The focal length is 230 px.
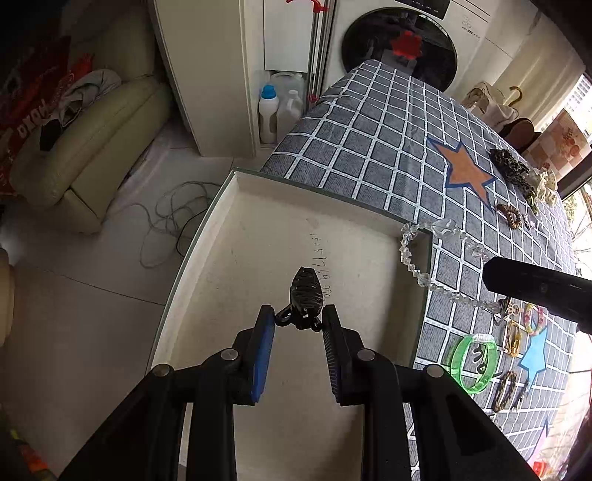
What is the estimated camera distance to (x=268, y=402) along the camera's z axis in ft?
0.570

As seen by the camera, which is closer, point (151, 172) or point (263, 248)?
point (263, 248)

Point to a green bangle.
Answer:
(476, 361)

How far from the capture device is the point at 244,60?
1.654 feet

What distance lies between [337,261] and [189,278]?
0.464ft

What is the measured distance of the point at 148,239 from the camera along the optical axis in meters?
0.805

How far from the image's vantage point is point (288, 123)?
893mm

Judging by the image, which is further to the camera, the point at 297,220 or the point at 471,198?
the point at 471,198

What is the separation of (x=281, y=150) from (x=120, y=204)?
3.320 feet

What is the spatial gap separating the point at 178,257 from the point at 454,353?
2.890 feet

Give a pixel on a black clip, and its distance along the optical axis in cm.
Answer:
(305, 292), 12.0 cm

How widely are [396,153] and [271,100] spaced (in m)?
0.770

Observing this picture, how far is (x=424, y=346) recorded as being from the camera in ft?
0.661

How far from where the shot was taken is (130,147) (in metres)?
0.681

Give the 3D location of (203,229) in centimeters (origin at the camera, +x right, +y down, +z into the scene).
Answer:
(-8.6, -2.1, 19.5)

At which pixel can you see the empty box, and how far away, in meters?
[229, 236], 0.226 meters

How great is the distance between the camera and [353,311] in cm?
20.7

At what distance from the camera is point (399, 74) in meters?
0.388

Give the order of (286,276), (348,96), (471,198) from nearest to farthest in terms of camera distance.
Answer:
(286,276) → (471,198) → (348,96)

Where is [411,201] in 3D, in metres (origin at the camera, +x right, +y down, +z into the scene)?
(0.143, -0.065, 0.258)
